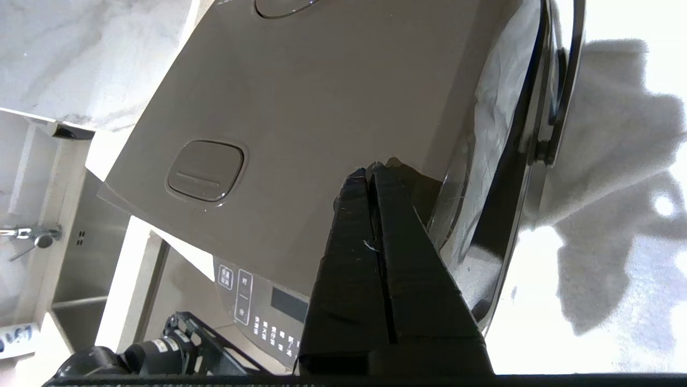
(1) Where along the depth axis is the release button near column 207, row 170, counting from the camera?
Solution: 22.0 cm
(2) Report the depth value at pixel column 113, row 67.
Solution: 64.8 cm
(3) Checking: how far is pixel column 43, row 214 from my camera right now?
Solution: 104.7 cm
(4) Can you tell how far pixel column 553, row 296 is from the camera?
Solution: 32.0 cm
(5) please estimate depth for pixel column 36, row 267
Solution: 106.7 cm
